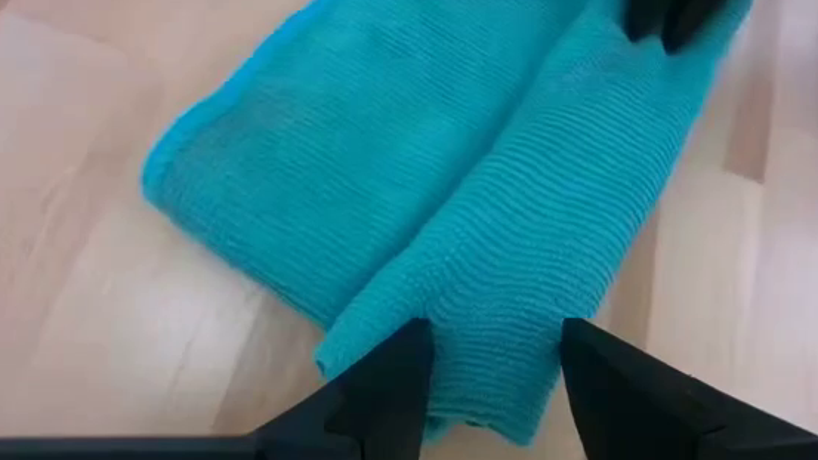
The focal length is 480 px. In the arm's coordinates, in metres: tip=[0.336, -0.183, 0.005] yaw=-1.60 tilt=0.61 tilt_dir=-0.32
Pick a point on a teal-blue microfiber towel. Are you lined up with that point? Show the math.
Teal-blue microfiber towel: pixel (417, 169)
Spot straight below the gripper: (486, 342)
Offset right in the image ~ -0.015 m
Offset up in the image ~ 0.048 m
Image right, in the arm's axes = (cos(yaw), sin(yaw)) = (cos(-1.60), sin(-1.60)) = (-0.029, -1.000)
Image up, in the arm's axes = (-sin(yaw), cos(yaw)) = (1.000, -0.029)
Move = offset right * image right + offset up * image up = -0.015 * (-0.029, -1.000) + 0.048 * (1.000, -0.029) = (0.048, 0.014) m
Goal = tip + move = (0.336, -0.183) + (0.048, 0.014) = (0.384, -0.169) m
Distance to move = sqrt(0.048**2 + 0.014**2) = 0.050 m
Lined up (within 0.02 m)? 0.050 >= 0.02, so no
